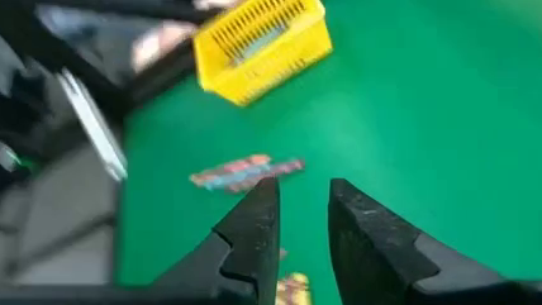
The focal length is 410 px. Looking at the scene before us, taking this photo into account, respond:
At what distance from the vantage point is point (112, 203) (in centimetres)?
51.7

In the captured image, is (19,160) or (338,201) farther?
(19,160)

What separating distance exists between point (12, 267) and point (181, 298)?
0.64m

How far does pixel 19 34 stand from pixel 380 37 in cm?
42.0

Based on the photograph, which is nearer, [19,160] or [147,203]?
[147,203]

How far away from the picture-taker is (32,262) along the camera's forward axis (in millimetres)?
541

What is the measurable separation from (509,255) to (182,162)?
1.133 feet

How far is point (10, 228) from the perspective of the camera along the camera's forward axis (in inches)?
24.38

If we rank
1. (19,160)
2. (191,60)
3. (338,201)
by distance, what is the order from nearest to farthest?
(338,201) → (191,60) → (19,160)

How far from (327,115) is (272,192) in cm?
31.9

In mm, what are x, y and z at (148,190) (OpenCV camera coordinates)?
(-146, 45, 495)

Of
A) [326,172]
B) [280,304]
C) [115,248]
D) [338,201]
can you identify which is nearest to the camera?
[338,201]

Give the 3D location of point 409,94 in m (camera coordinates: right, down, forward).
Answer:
(0.124, -0.052, 0.365)

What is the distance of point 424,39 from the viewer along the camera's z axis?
389 mm

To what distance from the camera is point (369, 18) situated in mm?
446

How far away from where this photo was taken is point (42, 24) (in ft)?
1.61

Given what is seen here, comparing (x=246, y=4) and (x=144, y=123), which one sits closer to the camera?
(x=246, y=4)

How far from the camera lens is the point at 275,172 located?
15.71 inches

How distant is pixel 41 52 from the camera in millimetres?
506

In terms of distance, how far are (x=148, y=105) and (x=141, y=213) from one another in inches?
7.39

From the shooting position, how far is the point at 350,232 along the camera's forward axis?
0.285 ft

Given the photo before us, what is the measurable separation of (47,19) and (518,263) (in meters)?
0.55

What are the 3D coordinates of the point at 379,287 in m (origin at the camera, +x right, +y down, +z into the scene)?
(0.019, 0.024, 0.074)
